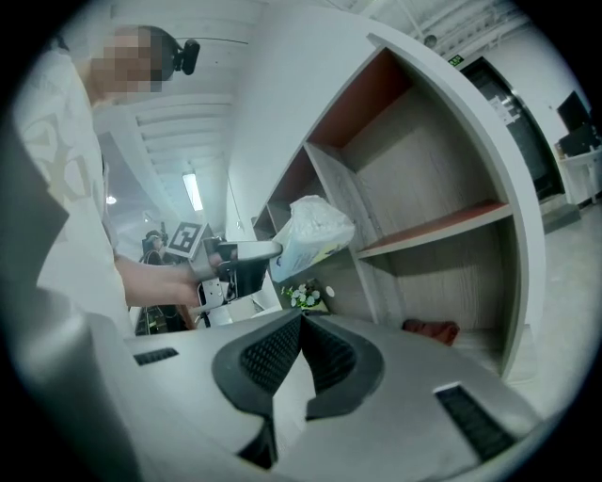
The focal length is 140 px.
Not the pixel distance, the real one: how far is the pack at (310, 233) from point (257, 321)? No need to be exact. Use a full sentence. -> Measured in 3D, the distance from the pack at (310, 233) to point (257, 321) is 11 centimeters.
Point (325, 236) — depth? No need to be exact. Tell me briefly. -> From the lens, point (325, 236) is about 16 centimeters away.
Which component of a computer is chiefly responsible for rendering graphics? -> The graphics processing unit (GPU)
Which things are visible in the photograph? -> A person, two grippers, a plastic pack, a shelving unit, a small plant with flowers, a reddish-brown cloth and a ceiling light are visible.
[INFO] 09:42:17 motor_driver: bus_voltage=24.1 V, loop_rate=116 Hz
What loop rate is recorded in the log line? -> 116 Hz
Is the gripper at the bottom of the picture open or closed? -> Partly open
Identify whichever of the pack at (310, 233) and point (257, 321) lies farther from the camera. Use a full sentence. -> Checking the pack at (310, 233) against point (257, 321), the farther from the camera turns out to be the pack at (310, 233).
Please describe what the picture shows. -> A fisheye view past a gripper's black jaws shows a person in a light top using another gripper to hold a plastic pack beside a wooden shelving unit.
